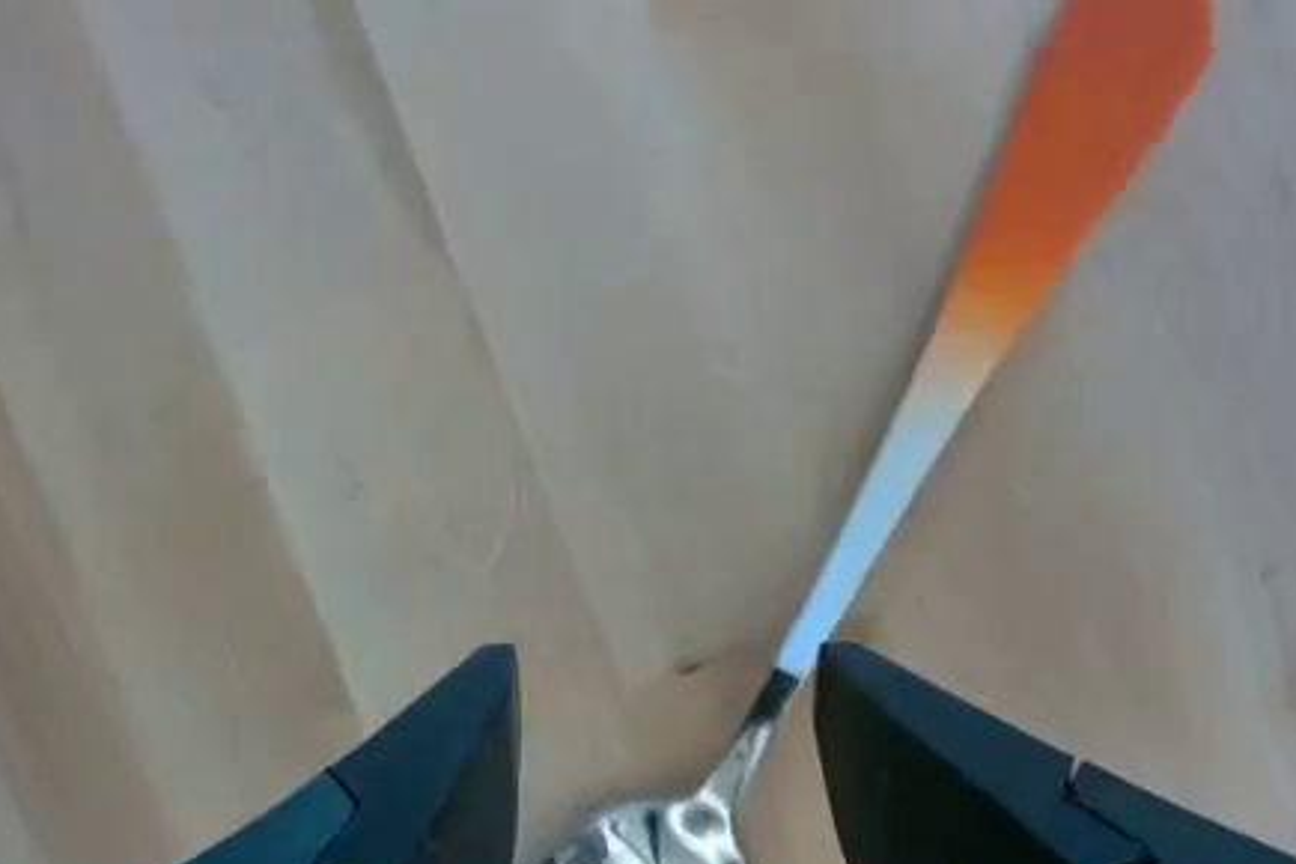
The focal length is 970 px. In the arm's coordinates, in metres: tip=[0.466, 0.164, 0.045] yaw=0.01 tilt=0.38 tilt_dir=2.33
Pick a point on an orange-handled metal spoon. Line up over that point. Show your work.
Orange-handled metal spoon: at (889, 507)
Spot straight below the gripper: (742, 626)
Error right in the image ~ 0.021 m
Error up in the image ~ 0.019 m
Image right, in the arm's axes = (cos(yaw), sin(yaw)) = (cos(0.01), sin(0.01)) = (1.000, 0.010)
Image up, in the arm's axes = (-sin(yaw), cos(yaw)) = (-0.010, 1.000)
Move = error right * image right + error up * image up = 0.021 * (1.000, 0.010) + 0.019 * (-0.010, 1.000) = (0.021, 0.019) m
New position = tip + move = (0.466, 0.164) + (0.021, 0.019) = (0.487, 0.183) m
Length of the move = sqrt(0.021**2 + 0.019**2) = 0.028 m
Lined up before the move (within 0.02 m)? 0.028 >= 0.02, so no
